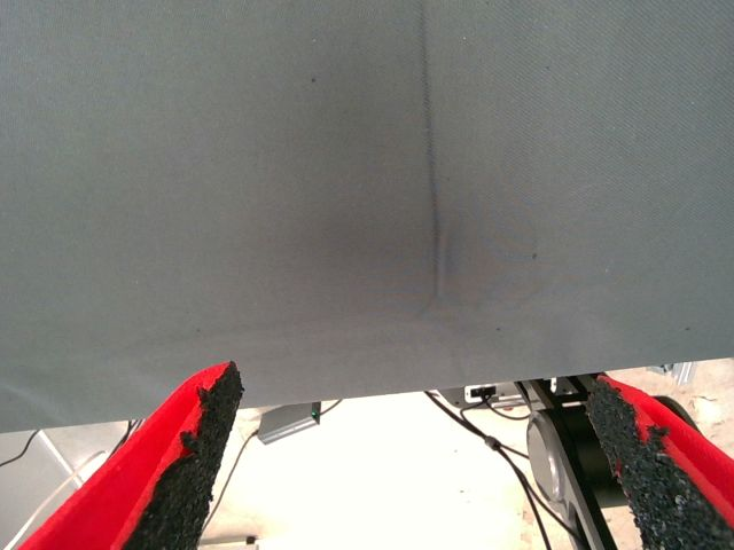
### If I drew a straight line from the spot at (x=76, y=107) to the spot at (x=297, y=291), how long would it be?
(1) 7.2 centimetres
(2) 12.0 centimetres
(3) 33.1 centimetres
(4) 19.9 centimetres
(2) 12.0 centimetres

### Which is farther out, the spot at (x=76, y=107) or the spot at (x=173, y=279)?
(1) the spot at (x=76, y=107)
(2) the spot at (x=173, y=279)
(2) the spot at (x=173, y=279)

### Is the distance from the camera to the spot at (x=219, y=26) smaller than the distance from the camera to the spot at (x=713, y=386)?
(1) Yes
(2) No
(1) Yes

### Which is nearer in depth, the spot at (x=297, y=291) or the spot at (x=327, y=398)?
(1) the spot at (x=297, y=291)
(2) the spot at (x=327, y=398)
(1) the spot at (x=297, y=291)

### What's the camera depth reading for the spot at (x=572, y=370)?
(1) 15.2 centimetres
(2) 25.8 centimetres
(2) 25.8 centimetres

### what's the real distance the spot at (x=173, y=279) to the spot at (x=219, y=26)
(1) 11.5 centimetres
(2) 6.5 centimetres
(1) 11.5 centimetres

